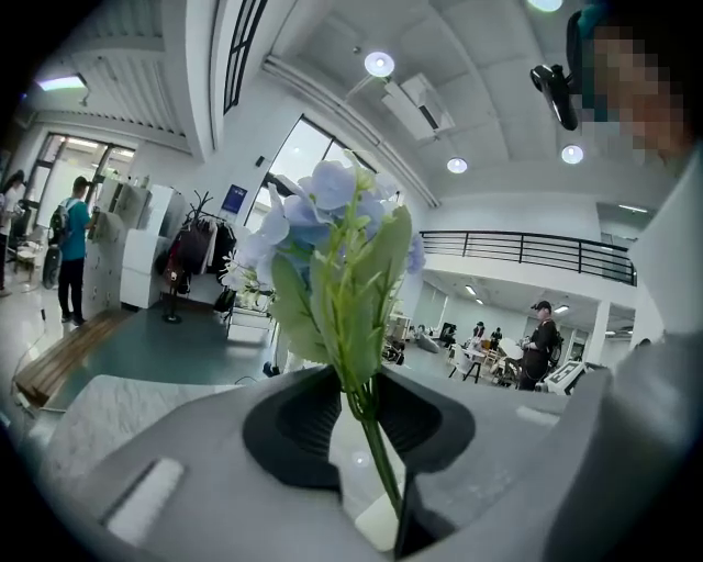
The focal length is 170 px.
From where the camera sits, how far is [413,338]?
5946 millimetres

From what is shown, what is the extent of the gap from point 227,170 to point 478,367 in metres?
5.02

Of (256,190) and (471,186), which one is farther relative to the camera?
(471,186)

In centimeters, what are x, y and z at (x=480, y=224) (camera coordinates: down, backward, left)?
(-166.1, -383.4, -355.6)

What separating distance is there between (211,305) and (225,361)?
1.32 metres

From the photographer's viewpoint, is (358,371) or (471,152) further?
(471,152)

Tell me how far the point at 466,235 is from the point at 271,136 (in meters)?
5.21

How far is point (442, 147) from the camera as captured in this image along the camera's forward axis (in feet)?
12.18

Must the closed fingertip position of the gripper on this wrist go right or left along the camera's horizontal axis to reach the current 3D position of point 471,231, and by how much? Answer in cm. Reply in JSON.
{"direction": "right", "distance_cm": 330.2}

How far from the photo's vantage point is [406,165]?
3837 millimetres

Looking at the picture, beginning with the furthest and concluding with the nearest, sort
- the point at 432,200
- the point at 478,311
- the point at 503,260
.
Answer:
the point at 478,311 > the point at 432,200 > the point at 503,260

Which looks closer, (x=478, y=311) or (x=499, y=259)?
(x=499, y=259)

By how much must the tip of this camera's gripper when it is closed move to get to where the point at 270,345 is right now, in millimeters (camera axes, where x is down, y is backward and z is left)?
(826, -2046, 1182)

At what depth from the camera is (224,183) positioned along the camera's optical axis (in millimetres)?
2066

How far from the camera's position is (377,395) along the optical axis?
0.281 feet

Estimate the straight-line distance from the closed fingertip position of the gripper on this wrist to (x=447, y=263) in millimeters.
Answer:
5007

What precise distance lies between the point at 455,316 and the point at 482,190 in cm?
502.3

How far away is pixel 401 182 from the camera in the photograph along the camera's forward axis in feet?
14.25

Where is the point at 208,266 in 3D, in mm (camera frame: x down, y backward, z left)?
(-252, -1928, 2068)

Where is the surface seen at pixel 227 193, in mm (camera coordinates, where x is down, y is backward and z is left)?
(-1473, -2137, 2039)

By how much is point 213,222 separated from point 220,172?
2.987ft

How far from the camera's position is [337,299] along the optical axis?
79 millimetres

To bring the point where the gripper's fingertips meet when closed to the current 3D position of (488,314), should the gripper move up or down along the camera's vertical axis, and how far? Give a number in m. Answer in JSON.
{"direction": "down", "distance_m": 1.172}

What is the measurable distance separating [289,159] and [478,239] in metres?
4.99

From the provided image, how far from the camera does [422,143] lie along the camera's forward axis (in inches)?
150.49

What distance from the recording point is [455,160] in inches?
127.07

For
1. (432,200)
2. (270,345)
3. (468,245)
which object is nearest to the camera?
(270,345)
